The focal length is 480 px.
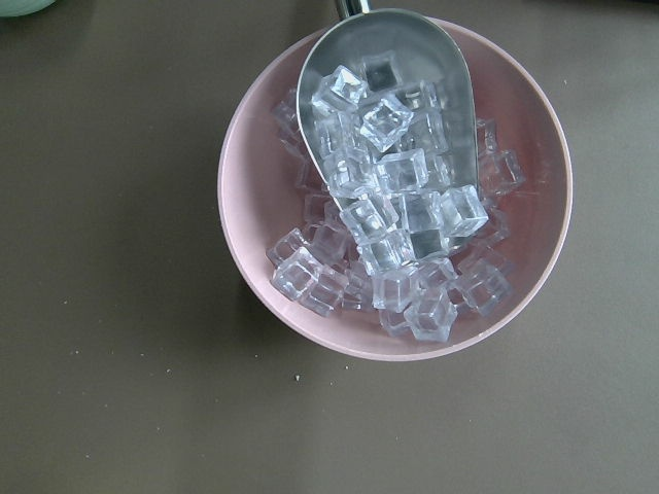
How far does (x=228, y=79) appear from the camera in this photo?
1.251ft

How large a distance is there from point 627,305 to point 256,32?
35.3cm

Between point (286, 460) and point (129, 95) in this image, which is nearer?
point (286, 460)

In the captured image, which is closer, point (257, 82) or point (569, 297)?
point (257, 82)

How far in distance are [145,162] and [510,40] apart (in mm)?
303

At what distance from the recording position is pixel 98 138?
15.03 inches

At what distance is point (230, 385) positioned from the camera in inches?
14.06

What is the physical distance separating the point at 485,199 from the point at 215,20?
25.9 cm

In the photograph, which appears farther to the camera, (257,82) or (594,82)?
(594,82)

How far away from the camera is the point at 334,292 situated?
305 millimetres

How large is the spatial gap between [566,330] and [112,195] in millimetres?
361

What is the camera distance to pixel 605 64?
0.367 metres

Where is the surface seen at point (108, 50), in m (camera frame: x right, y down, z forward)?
(-0.182, -0.159, 0.389)

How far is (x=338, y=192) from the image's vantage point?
279mm

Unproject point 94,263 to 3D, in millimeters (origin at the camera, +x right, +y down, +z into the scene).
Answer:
(-185, 14, 372)

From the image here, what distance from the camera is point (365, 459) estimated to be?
347mm

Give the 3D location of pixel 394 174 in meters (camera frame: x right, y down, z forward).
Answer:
(0.037, -0.041, 0.272)

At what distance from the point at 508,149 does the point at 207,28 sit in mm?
256

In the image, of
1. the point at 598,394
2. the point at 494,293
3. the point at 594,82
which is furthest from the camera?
the point at 594,82

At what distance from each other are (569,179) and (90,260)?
0.342 m

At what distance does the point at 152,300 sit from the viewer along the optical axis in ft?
1.202

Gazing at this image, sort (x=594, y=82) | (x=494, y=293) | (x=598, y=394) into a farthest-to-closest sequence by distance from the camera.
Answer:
(x=594, y=82) → (x=598, y=394) → (x=494, y=293)

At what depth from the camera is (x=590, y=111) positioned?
1.194 feet
